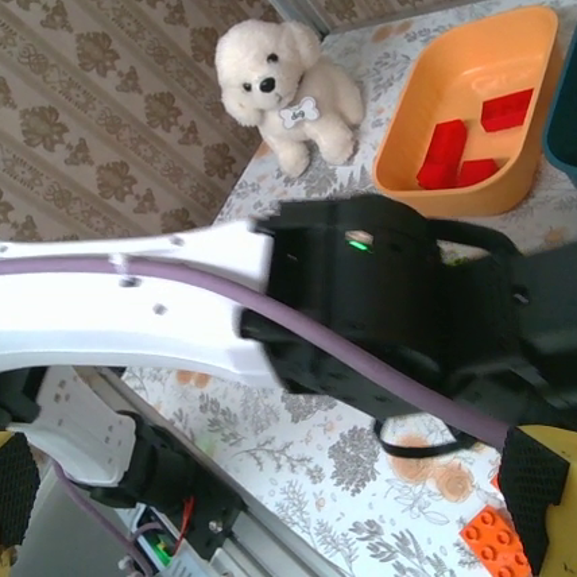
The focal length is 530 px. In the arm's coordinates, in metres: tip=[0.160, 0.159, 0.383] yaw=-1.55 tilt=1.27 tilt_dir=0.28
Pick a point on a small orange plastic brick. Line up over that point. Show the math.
Small orange plastic brick: at (494, 542)
Spot straight below the gripper: right of the image
Error right in the image ≈ -0.078 m
Error up in the image ≈ 0.060 m
Image right, in the arm's axes = (cos(yaw), sin(yaw)) = (cos(-1.55), sin(-1.55)) = (0.021, -1.000)
Image up, in the arm's axes = (-sin(yaw), cos(yaw)) = (1.000, 0.021)
Move = error right × image right + error up × image up = -0.078 × (0.021, -1.000) + 0.060 × (1.000, 0.021) = (0.058, 0.079) m
New position = tip + move = (0.160, 0.159) + (0.058, 0.079) = (0.218, 0.238) m
Length of the move = √(0.058² + 0.079²) = 0.098 m
Lined up before moving (within 0.02 m)? 0.098 ≥ 0.02, so no
